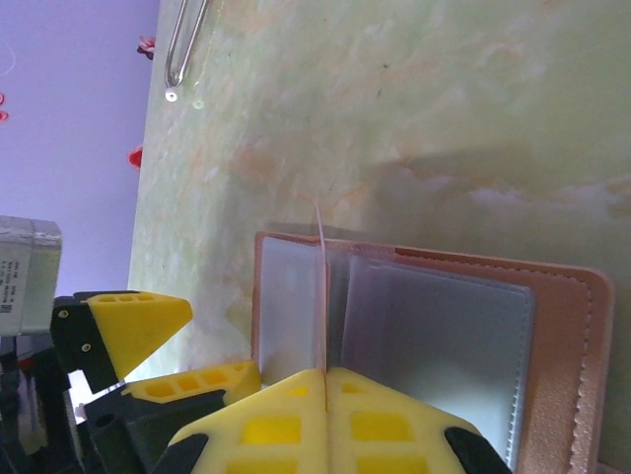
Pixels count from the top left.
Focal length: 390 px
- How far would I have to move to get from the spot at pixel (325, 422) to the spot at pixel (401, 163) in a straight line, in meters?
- Around 0.096m.
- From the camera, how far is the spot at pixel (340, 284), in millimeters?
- That's 139mm.
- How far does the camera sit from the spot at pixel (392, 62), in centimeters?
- I'd estimate 14.4cm.
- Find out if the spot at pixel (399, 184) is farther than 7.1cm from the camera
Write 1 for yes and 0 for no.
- 1
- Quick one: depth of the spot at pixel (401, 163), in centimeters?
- The camera is 13.7cm from the spot at pixel (401, 163).
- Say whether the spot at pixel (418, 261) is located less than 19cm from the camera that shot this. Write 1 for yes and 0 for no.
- 1
